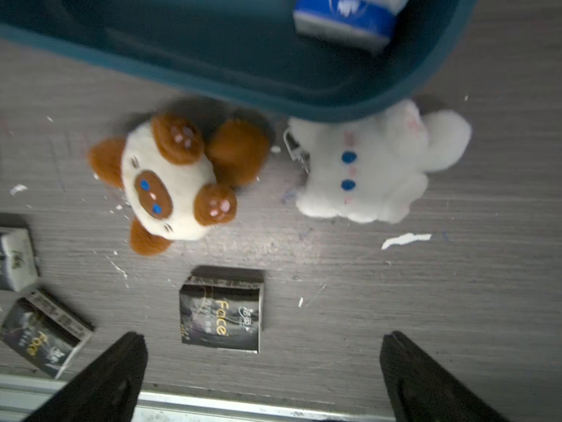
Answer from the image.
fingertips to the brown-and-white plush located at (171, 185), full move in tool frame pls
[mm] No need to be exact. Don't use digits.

left by sixty-two millimetres; up by twenty-seven millimetres; forward by seventy-seven millimetres

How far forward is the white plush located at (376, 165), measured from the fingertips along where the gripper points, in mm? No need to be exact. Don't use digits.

sixty-one millimetres

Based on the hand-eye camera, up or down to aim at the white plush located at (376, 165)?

up

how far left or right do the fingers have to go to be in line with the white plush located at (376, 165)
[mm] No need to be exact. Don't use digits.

right by fifty-three millimetres

